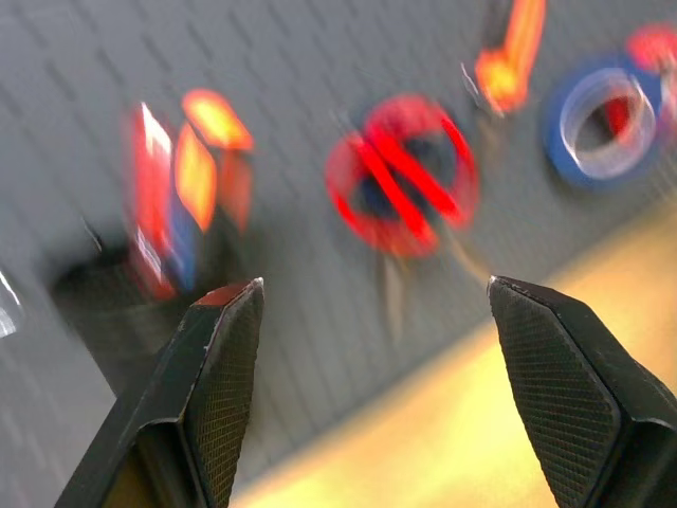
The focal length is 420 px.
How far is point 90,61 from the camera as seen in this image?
0.220 metres

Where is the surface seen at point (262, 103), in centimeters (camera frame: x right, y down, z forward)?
(-4.8, -9.9, 27.0)

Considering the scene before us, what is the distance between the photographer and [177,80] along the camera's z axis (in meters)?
0.242

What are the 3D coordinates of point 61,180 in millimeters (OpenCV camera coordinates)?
(-156, -43, 233)

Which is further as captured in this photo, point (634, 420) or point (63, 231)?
point (63, 231)

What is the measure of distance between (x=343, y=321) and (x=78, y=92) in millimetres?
260

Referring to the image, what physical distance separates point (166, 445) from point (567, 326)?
0.069 metres

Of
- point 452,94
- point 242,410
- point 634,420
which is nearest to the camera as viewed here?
point 634,420

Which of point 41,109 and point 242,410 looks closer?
point 242,410

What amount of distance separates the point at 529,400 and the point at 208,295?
2.79 inches

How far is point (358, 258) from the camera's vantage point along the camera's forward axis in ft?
1.136

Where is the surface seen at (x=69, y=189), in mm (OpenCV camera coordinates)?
(-153, -38, 236)

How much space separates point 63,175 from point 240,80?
0.116 metres

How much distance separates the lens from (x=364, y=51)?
29.1 centimetres

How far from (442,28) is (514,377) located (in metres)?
0.298

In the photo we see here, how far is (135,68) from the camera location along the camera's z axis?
0.756 feet

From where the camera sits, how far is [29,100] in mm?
213

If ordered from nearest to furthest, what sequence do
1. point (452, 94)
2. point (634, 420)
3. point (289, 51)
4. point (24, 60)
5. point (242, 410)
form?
1. point (634, 420)
2. point (242, 410)
3. point (24, 60)
4. point (289, 51)
5. point (452, 94)

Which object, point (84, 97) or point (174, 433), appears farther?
point (84, 97)

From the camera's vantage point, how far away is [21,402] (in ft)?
0.836

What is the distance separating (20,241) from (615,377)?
0.280 metres

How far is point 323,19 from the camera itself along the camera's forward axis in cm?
27.0

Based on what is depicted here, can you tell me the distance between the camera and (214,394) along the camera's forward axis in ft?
0.226
